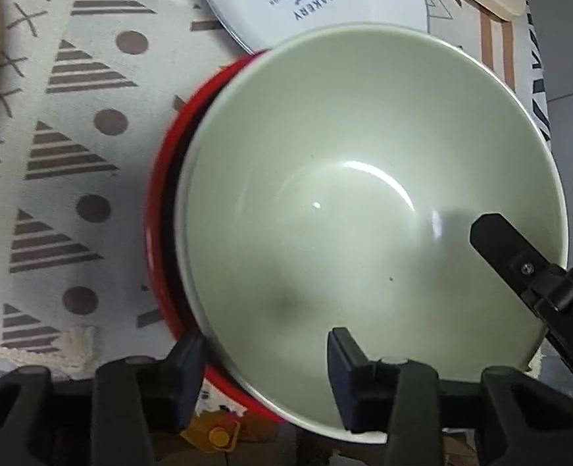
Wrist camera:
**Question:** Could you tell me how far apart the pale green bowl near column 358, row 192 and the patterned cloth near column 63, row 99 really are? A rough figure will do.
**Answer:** The patterned cloth near column 63, row 99 lies at a distance from the pale green bowl near column 358, row 192 of about 15 centimetres.

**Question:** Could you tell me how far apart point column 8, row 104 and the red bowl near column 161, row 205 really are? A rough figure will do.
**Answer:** The red bowl near column 161, row 205 lies at a distance from point column 8, row 104 of about 12 centimetres.

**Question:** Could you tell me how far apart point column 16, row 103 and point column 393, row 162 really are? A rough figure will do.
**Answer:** Point column 393, row 162 lies at a distance from point column 16, row 103 of about 19 centimetres.

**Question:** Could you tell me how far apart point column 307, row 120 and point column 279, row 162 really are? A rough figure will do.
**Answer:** Point column 279, row 162 lies at a distance from point column 307, row 120 of about 2 centimetres.

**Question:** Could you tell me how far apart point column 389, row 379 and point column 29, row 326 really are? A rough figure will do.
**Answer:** Point column 29, row 326 lies at a distance from point column 389, row 379 of about 18 centimetres.

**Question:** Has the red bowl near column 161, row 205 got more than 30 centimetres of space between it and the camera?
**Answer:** nope

